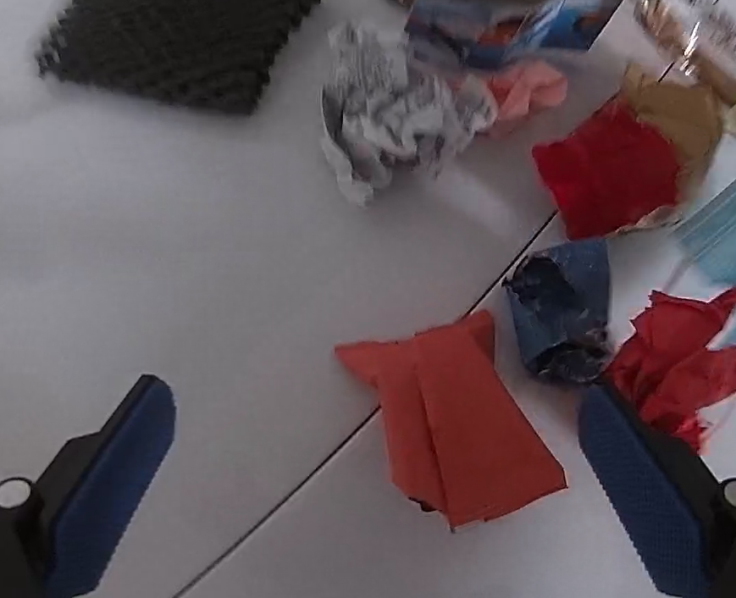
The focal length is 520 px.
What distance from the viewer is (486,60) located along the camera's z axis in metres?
0.21

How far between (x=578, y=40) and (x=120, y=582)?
309 millimetres

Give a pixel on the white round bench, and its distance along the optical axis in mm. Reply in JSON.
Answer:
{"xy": [46, 290], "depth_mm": 178}

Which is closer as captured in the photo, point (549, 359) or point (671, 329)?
point (671, 329)

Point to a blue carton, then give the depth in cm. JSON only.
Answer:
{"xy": [511, 19], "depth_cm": 18.8}

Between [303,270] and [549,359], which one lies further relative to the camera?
[303,270]

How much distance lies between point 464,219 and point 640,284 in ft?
0.26

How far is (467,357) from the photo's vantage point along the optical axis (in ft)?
0.50

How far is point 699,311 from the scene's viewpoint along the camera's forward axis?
141 millimetres

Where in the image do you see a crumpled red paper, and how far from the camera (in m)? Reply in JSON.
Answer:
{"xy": [689, 358], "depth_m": 0.142}

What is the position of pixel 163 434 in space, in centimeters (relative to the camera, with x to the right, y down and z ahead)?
(-4.4, 3.0, 10.5)

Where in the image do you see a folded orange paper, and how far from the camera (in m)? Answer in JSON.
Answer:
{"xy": [452, 426], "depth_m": 0.145}

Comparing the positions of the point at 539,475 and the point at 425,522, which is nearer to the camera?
the point at 539,475

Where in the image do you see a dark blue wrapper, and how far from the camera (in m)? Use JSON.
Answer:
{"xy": [562, 307], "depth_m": 0.159}

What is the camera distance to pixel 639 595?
0.511 ft

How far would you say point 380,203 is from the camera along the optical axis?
0.20 metres

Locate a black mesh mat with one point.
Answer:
[190, 28]

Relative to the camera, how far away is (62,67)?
7.75 inches

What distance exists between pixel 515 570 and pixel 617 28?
27.6cm

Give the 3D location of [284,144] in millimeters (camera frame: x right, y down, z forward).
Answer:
(-34, -63, 204)

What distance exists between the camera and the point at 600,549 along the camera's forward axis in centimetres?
16.2

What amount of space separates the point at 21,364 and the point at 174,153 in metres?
0.11

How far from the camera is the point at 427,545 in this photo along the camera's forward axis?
161mm
